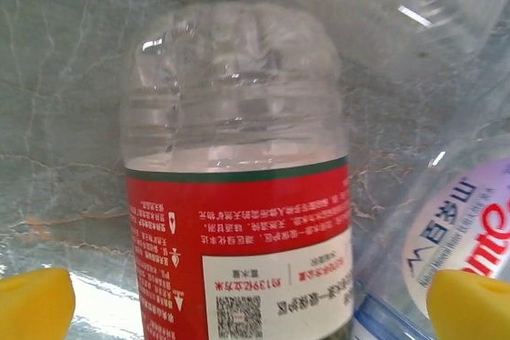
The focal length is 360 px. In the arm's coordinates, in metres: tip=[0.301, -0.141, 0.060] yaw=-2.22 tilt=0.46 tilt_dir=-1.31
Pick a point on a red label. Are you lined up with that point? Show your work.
Red label: at (241, 243)
Going straight down, the gripper lands at: (250, 285)
Error right in the picture: about -0.005 m
Error up in the picture: about 0.015 m
Picture right, in the arm's axes = (cos(yaw), sin(yaw)) = (cos(-2.22), sin(-2.22)) = (-0.605, -0.797)
Picture up, in the arm's axes = (-sin(yaw), cos(yaw)) = (0.797, -0.605)
Move = error right * picture right + error up * picture up = -0.005 * (-0.605, -0.797) + 0.015 * (0.797, -0.605) = (0.015, -0.005) m
Target = tip + move = (0.301, -0.141) + (0.015, -0.005) = (0.316, -0.146) m
Length of the move = sqrt(0.015^2 + (-0.005)^2) = 0.016 m
Lined up (within 0.02 m)? 0.016 < 0.02, so yes
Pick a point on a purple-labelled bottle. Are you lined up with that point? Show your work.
Purple-labelled bottle: at (491, 216)
Going straight down, the gripper lands at: (250, 285)
Error right in the picture: about 0.080 m
Error up in the picture: about 0.010 m
Picture right, in the arm's axes = (cos(yaw), sin(yaw)) = (cos(-2.22), sin(-2.22)) = (-0.605, -0.797)
Picture up, in the arm's axes = (-sin(yaw), cos(yaw)) = (0.797, -0.605)
Move = error right * picture right + error up * picture up = 0.080 * (-0.605, -0.797) + 0.010 * (0.797, -0.605) = (-0.040, -0.070) m
Target = tip + move = (0.301, -0.141) + (-0.040, -0.070) = (0.261, -0.211) m
Length of the move = sqrt((-0.040)^2 + (-0.070)^2) = 0.081 m
Lined up (within 0.02 m)? 0.081 >= 0.02, so no
